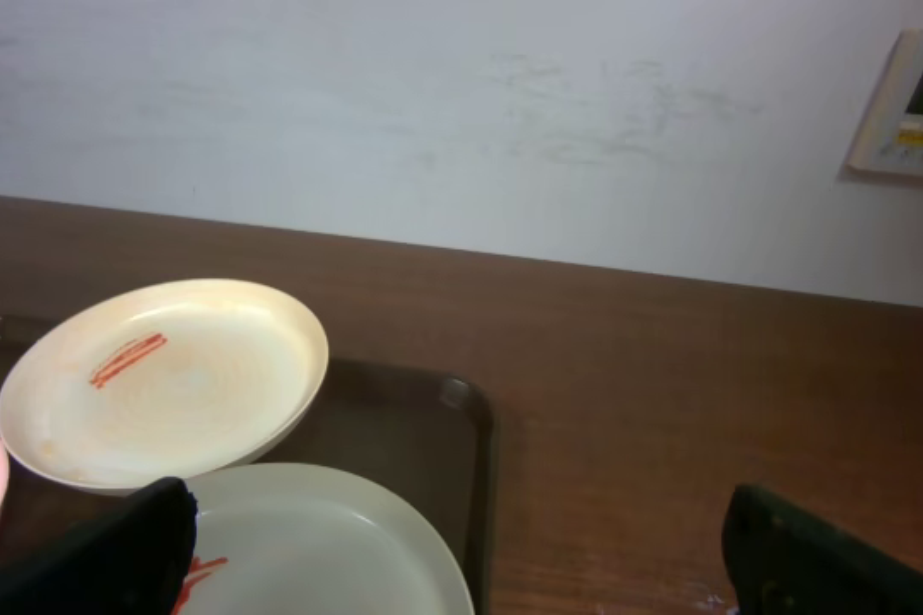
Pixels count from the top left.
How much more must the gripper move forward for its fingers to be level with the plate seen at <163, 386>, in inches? ~9.0 in
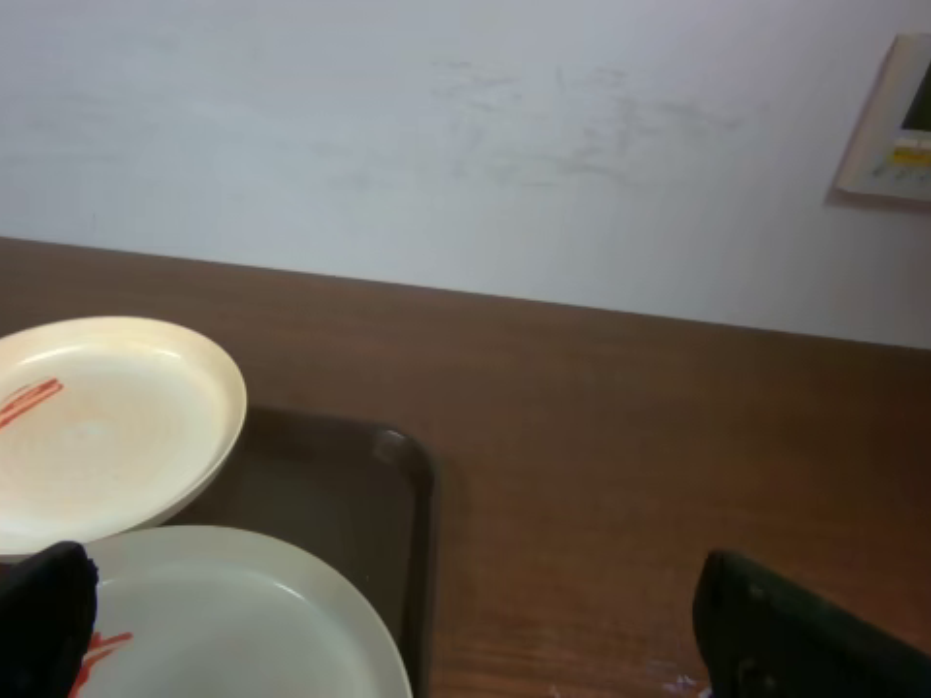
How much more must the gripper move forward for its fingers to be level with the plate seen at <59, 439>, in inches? ~9.0 in
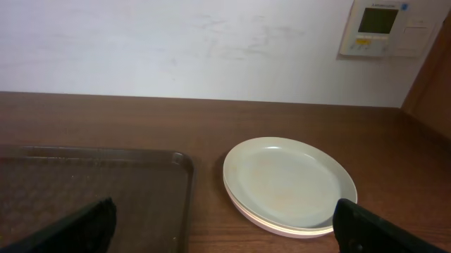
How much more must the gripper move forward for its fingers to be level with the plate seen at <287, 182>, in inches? ~8.3 in
